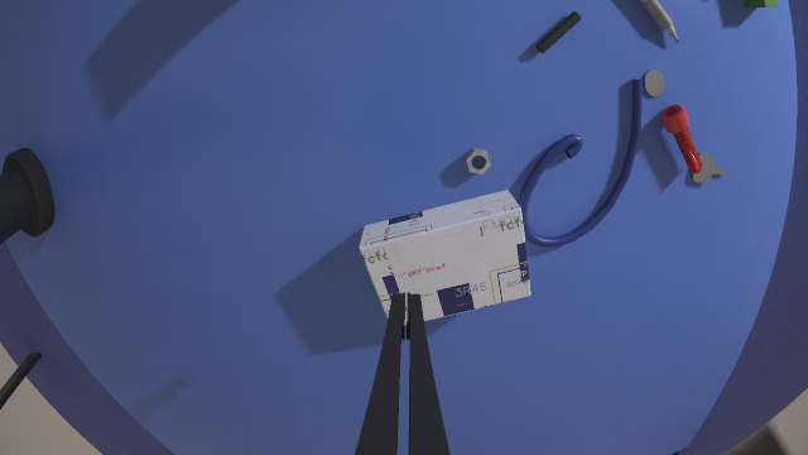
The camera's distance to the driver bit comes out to 155mm.
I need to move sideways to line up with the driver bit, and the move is 83mm to the right.
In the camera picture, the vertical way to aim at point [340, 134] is up.
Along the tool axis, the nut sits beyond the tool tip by 77mm.
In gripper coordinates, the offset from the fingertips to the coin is 156mm to the right, 101mm up and 75mm forward.
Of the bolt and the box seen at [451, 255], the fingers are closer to the box.
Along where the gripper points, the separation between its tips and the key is 78mm.
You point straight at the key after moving 227mm to the right and 48mm up.
